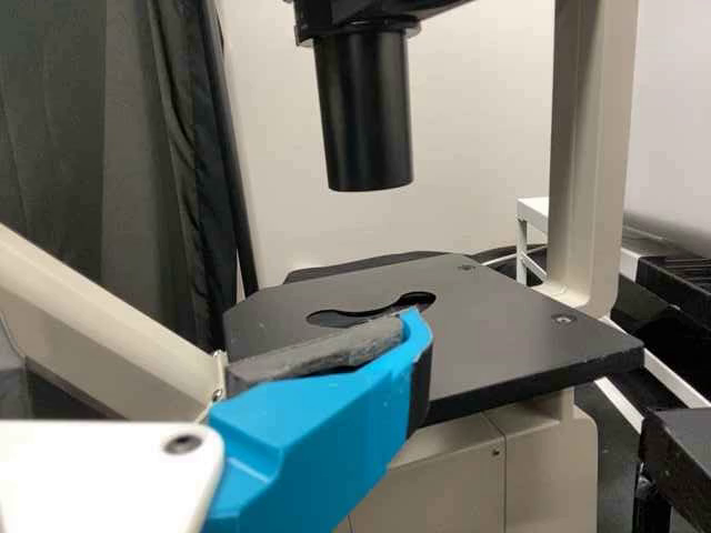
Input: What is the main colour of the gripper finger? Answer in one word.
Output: Blue
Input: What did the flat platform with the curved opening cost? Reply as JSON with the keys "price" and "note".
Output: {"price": null, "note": "The price can't be told from the photo."}
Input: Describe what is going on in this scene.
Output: A blue gripper finger with a grey pad is in front of a beige machine that looks like a microscope. The machine has a flat black platform with a curved opening, and a black cylinder hangs above it. A dark curtain hangs on the left, in front of a pale wall.
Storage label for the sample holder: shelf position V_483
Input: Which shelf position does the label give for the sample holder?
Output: Shelf position V_483
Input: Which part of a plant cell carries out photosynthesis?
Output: Photosynthesis takes place in the chloroplasts.
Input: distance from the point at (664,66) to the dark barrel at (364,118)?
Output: ~28.6 cm
